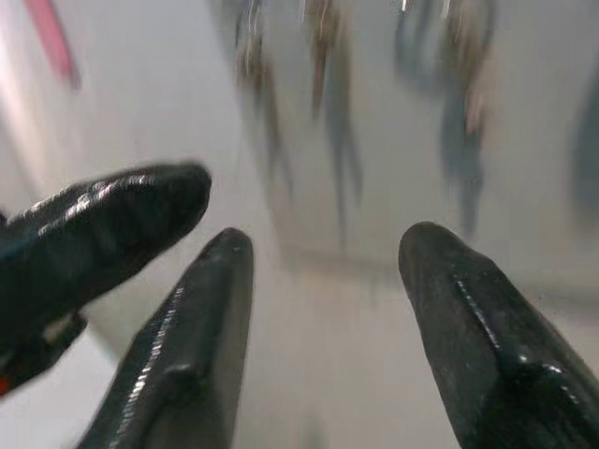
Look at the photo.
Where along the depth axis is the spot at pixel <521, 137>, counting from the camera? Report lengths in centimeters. 13.0 centimeters
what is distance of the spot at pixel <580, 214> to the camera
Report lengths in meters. 0.125 meters
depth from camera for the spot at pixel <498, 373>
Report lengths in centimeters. 5.7 centimeters
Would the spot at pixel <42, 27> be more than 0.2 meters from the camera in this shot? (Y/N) Y
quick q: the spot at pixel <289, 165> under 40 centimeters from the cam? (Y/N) Y
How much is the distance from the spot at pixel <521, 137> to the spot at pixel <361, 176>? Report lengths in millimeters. 77 millimeters
